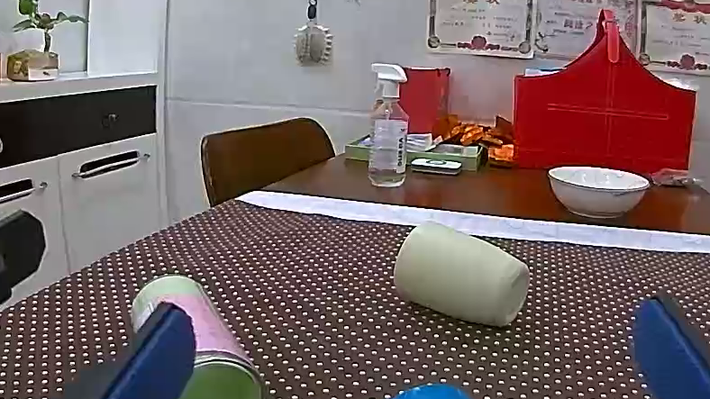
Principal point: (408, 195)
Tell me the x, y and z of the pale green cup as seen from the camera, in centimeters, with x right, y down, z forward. 4.0, 10.8, 47.1
